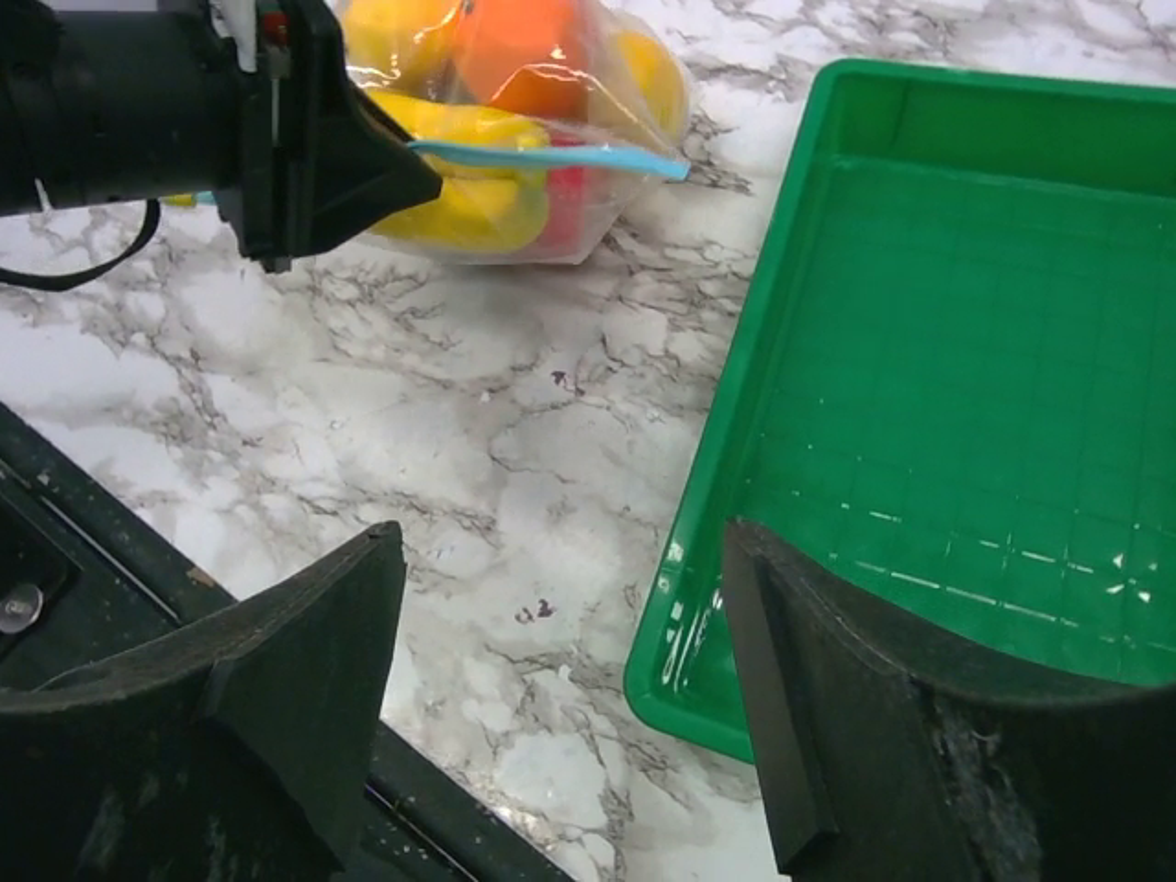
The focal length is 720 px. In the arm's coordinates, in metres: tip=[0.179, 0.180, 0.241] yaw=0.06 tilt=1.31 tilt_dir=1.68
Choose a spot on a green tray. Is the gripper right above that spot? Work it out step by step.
Green tray: at (945, 408)
Spot straight below the gripper: (652, 662)
Gap right in the image ≈ 0.154 m
Gap up in the image ≈ 0.131 m
Image right, in the arm's axes = (cos(yaw), sin(yaw)) = (cos(0.06), sin(0.06)) = (0.998, 0.060)
Image up, in the arm's axes = (-sin(yaw), cos(yaw)) = (-0.060, 0.998)
Move = gap right × image right + gap up × image up = 0.154 × (0.998, 0.060) + 0.131 × (-0.060, 0.998) = (0.146, 0.140) m
New position = tip + move = (0.179, 0.180) + (0.146, 0.140) = (0.325, 0.320) m
Length of the move = √(0.146² + 0.140²) = 0.202 m
Lined up (within 0.02 m)? 0.202 ≥ 0.02, so no
